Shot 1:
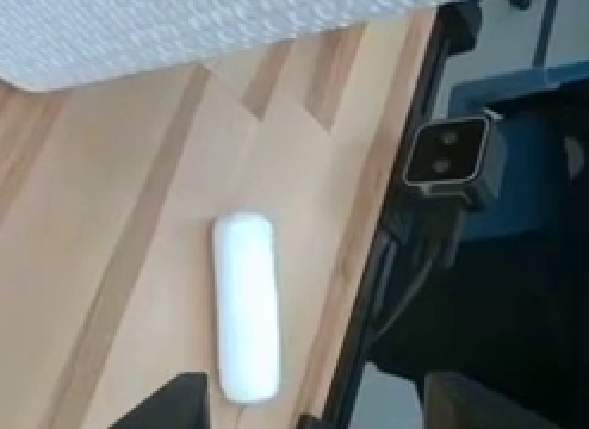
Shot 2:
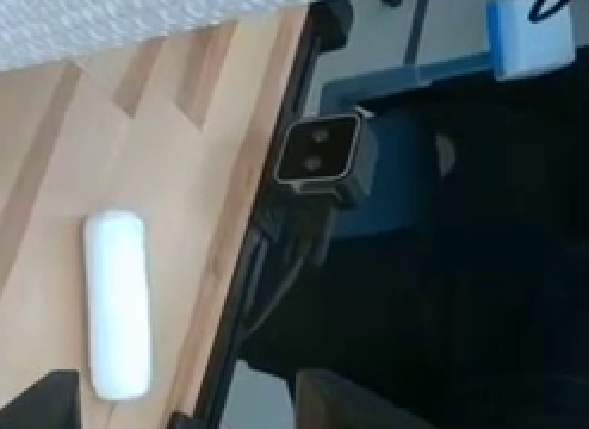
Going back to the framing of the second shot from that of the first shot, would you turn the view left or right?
right

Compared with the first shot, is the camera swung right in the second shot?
yes

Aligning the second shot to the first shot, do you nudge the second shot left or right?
right

